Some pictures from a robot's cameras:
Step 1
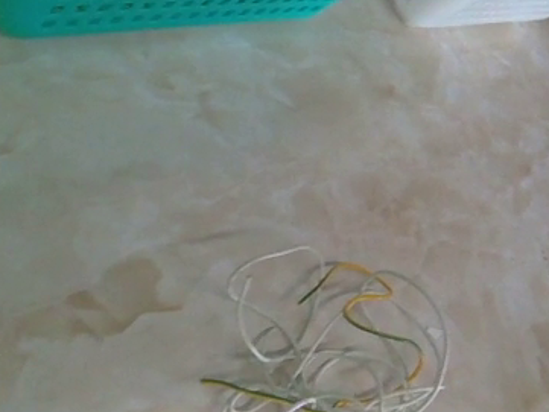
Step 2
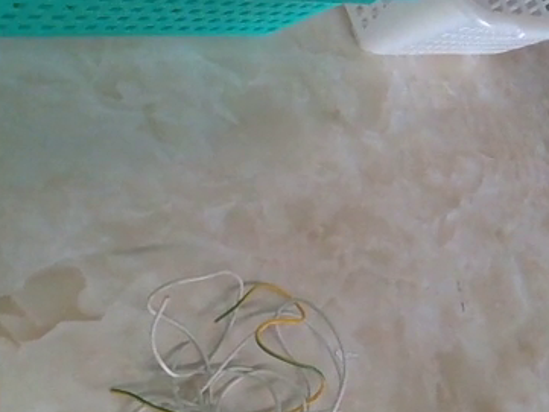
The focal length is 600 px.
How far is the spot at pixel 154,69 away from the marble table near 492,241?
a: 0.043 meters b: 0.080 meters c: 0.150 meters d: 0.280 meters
d

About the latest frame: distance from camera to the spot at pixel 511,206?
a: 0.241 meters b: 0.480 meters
b

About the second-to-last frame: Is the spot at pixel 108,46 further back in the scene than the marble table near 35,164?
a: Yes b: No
a

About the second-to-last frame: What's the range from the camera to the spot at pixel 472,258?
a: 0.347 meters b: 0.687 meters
a

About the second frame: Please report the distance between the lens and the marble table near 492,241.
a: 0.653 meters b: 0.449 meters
b

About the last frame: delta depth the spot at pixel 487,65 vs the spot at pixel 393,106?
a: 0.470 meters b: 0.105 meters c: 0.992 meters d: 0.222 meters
b

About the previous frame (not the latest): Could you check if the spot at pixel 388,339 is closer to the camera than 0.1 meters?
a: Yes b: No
b

